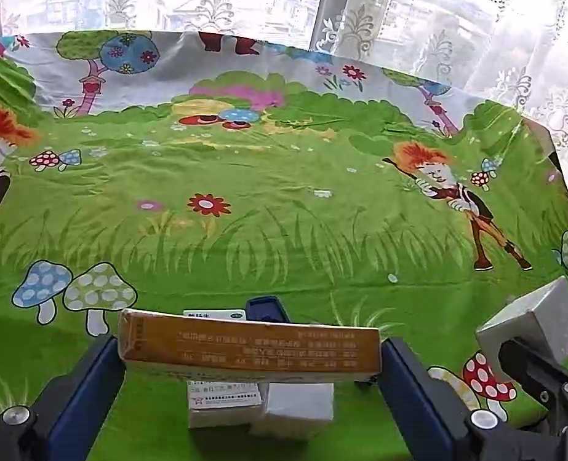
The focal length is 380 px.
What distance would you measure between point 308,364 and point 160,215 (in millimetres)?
270

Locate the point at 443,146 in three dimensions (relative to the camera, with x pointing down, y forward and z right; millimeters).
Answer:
(-139, 585, 268)

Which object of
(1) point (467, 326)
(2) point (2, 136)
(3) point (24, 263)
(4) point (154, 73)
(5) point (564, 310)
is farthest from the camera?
(4) point (154, 73)

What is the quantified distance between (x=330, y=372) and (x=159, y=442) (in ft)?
0.51

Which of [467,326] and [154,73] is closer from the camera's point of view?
[467,326]

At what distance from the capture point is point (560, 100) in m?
0.76

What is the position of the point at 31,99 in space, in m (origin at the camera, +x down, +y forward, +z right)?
(-0.186, 0.421, -0.348)

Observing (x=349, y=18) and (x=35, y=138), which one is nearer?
(x=35, y=138)

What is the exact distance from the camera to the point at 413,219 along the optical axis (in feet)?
1.38

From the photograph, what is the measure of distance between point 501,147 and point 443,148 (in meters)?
0.10

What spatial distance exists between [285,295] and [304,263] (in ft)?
0.14

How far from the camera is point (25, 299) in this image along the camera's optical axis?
0.24 meters

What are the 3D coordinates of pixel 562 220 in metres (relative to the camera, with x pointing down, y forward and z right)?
(-0.015, 0.426, 0.392)

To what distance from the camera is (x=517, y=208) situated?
0.47m

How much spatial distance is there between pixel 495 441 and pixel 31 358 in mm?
267

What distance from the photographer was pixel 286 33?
649 millimetres

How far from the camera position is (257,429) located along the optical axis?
0.21 meters

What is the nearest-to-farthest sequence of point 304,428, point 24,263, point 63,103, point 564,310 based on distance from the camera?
point 564,310 < point 304,428 < point 24,263 < point 63,103

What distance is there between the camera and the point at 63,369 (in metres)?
0.21

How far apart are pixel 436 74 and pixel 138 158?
0.62 meters

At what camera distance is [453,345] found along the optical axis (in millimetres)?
302

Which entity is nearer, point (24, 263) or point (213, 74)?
point (24, 263)

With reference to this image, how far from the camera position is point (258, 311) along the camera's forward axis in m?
0.26
